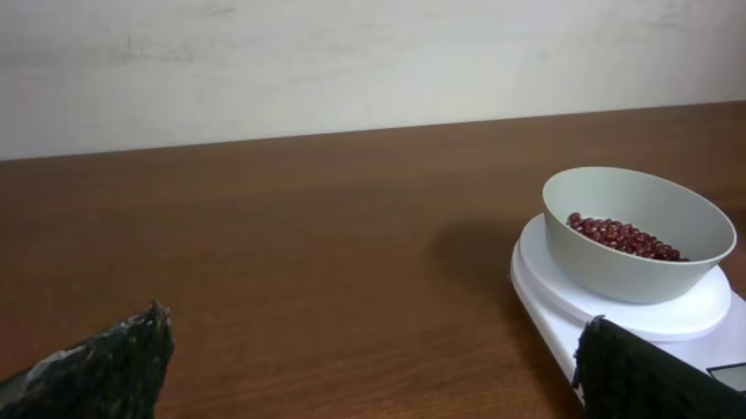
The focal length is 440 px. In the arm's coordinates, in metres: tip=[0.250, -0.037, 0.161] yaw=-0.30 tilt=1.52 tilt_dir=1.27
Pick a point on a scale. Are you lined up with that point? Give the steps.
Scale: pixel (706, 326)
Going straight down, the gripper lands: below the image
Gap right in the image ≈ 0.208 m
Gap up in the image ≈ 0.133 m
Image right, in the arm's axes = (cos(yaw), sin(yaw)) = (cos(-0.30), sin(-0.30)) = (0.955, -0.296)
Image up, in the arm's axes = (-sin(yaw), cos(yaw)) = (0.296, 0.955)
Move = gap right × image right + gap up × image up = 0.208 × (0.955, -0.296) + 0.133 × (0.296, 0.955) = (0.238, 0.065) m
Target = tip + move = (0.250, -0.037) + (0.238, 0.065) = (0.488, 0.028) m
Length of the move = √(0.238² + 0.065²) = 0.247 m
Lined up (within 0.02 m)? 0.247 ≥ 0.02, so no
